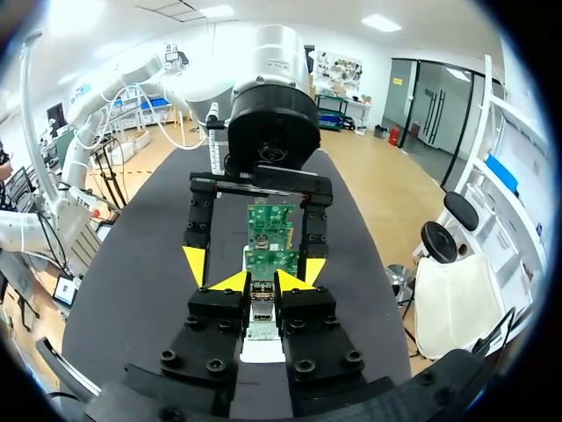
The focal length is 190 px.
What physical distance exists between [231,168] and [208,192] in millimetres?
31

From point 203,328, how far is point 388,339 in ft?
1.08

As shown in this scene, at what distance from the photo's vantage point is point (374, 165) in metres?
2.45

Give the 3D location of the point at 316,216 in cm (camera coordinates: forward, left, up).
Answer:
(17.1, -4.4, -1.0)

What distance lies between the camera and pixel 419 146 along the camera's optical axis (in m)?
2.80

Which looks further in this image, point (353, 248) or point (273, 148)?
point (353, 248)

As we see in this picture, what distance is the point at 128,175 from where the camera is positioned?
2.00 m

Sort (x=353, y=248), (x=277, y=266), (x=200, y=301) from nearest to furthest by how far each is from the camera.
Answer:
1. (x=200, y=301)
2. (x=277, y=266)
3. (x=353, y=248)

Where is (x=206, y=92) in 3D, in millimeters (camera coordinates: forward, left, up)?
(229, 95, 169)

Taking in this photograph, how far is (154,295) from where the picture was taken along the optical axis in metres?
0.26

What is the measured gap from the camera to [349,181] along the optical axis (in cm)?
203.7

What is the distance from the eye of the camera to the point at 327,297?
77mm

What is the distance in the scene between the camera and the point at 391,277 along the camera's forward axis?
1.08 m

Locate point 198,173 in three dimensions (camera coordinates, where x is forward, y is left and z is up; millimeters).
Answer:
(162, 66, 30)

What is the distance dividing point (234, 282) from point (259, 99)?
110mm

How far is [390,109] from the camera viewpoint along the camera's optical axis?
3322mm

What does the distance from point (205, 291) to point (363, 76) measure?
4.64 m

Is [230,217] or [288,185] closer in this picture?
[288,185]

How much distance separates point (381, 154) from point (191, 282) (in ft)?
11.55

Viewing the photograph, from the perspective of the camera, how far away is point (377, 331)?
0.23 meters

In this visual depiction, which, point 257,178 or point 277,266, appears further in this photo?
point 277,266

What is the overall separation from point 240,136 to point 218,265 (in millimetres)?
274

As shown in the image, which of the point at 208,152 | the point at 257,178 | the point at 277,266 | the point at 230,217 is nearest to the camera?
the point at 257,178
